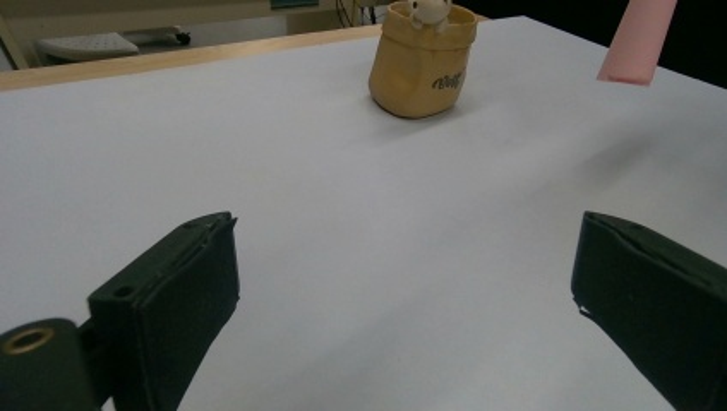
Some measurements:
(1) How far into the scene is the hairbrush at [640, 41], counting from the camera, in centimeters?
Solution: 23.3 centimeters, roughly.
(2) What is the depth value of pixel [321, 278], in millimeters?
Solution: Around 191 millimeters.
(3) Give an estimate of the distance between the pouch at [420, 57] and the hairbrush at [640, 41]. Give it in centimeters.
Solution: Approximately 14.2 centimeters.
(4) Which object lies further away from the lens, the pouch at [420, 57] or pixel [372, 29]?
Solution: Pixel [372, 29].
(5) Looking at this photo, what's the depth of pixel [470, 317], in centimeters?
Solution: 18.2 centimeters.
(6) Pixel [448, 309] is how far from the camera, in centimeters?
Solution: Maybe 18.4 centimeters.
